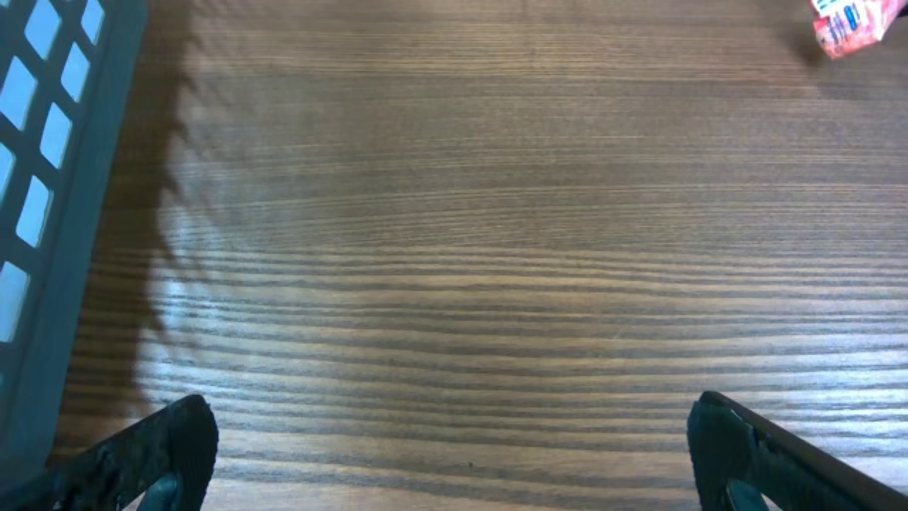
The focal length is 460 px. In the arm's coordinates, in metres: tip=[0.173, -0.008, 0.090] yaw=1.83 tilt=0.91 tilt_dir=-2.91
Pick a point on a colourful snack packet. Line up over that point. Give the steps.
Colourful snack packet: at (853, 22)
Going straight down, the gripper lands at: (442, 451)
Offset right in the image ≈ 0.241 m
Offset up in the image ≈ 0.239 m
Image right, in the arm's axes = (cos(yaw), sin(yaw)) = (cos(1.83), sin(1.83)) = (-0.256, 0.967)
Image up, in the arm's axes = (-sin(yaw), cos(yaw)) = (-0.967, -0.256)
Move = offset right × image right + offset up × image up = 0.241 × (-0.256, 0.967) + 0.239 × (-0.967, -0.256) = (-0.293, 0.172) m
New position = tip + move = (0.173, -0.008) + (-0.293, 0.172) = (-0.120, 0.164) m
Distance to move = √((-0.293)² + 0.172²) = 0.340 m
Lined up before moving (within 0.02 m)? 0.340 ≥ 0.02, so no
